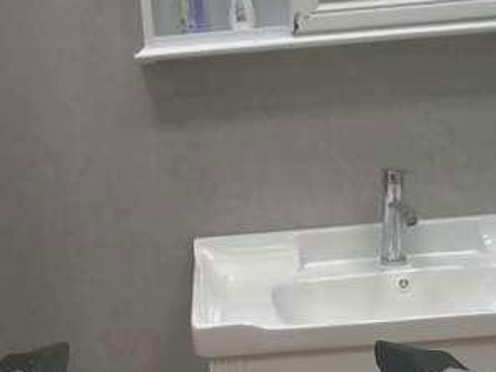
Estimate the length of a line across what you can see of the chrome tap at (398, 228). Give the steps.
True size ≈ 18.7 cm
Endpoints: (397, 264), (400, 171)
Apparent size = √((400 - 397)² + (264 - 171)²) = 93 px
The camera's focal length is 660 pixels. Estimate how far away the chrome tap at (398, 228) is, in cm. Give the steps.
Depth = focal length · true size / apparent size = 660 · 18.7 / 93 = 132.7 cm
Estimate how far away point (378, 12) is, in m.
1.186
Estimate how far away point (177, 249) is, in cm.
138.1
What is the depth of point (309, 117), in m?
1.332
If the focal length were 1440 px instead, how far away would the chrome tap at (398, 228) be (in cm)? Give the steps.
Depth = focal length · true size / apparent size = 1440 · 18.7 / 93 = 289.5 cm
